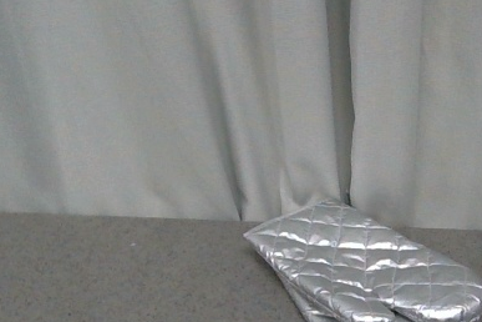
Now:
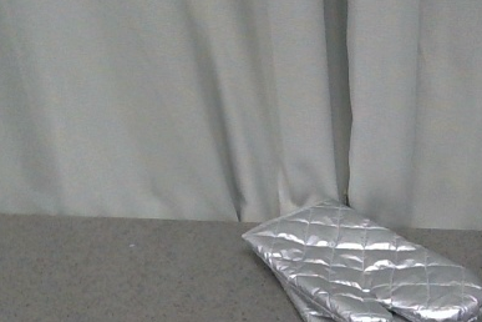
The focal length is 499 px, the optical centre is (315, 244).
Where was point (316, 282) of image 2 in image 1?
[318, 282]
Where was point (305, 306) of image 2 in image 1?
[307, 305]
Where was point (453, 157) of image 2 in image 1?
[456, 157]
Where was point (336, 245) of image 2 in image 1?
[338, 244]
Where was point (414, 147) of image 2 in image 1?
[416, 147]
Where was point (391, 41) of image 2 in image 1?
[394, 40]
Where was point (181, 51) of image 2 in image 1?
[183, 50]
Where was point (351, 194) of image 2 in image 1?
[353, 193]
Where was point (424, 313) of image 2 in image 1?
[426, 313]
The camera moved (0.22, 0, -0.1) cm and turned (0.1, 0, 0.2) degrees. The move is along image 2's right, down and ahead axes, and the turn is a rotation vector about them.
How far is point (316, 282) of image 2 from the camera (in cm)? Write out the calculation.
Same point in image 1: (318, 282)
Lens distortion: small
Corrected for the turn = (318, 282) rotated by (-0.1, 0, -0.2) degrees = (318, 283)
Parallax in x = 318 − 316 = 2 px, too small to triangulate
Depth by eye ≈ 52.6 cm
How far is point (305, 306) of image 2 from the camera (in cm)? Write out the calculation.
Same point in image 1: (307, 305)
Lens distortion: small
Corrected for the turn = (307, 305) rotated by (-0.1, 0, -0.2) degrees = (307, 306)
Parallax in x = 307 − 305 = 2 px, too small to triangulate
Depth by eye ≈ 52.8 cm
